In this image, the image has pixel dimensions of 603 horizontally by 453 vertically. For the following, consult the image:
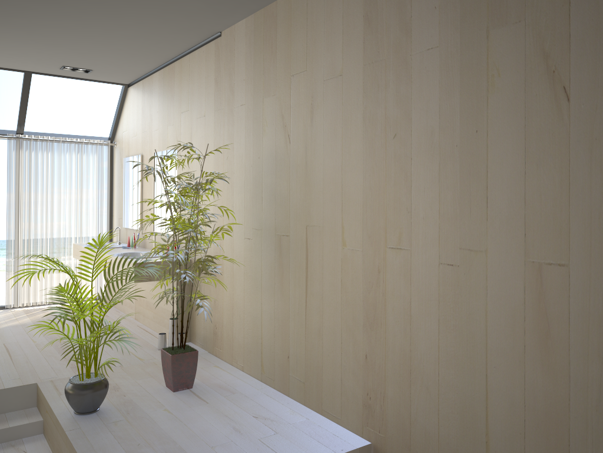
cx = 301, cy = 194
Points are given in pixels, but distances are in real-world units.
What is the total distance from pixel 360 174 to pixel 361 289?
2.15ft

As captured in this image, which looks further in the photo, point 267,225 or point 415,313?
point 267,225

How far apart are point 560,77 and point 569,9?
257 mm

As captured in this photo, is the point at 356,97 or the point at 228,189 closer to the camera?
the point at 356,97

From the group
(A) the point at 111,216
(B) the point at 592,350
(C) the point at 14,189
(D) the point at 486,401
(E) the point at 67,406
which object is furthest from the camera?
(A) the point at 111,216

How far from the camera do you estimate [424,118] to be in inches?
102

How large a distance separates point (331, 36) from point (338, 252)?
1320 millimetres

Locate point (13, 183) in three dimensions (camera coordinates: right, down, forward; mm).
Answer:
(-3451, -144, 6254)

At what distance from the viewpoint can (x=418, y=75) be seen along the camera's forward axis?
2629 millimetres

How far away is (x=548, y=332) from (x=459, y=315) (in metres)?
0.43

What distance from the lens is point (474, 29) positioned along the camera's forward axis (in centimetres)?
236

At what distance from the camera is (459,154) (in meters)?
2.42

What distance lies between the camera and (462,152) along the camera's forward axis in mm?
2405

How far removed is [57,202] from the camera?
257 inches

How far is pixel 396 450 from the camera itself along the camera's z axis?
272cm

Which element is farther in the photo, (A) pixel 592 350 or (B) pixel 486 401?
(B) pixel 486 401

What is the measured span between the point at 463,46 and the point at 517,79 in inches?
13.4

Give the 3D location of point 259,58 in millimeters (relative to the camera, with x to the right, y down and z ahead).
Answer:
(-311, -1024, 3899)

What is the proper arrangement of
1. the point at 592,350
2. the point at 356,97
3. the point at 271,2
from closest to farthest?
the point at 592,350 → the point at 356,97 → the point at 271,2

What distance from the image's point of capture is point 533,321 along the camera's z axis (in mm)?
2113

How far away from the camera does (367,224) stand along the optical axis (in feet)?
9.58

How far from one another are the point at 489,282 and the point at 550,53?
98 cm

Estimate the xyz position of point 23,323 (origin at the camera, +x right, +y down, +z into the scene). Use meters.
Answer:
(-2.97, 1.37, 5.57)
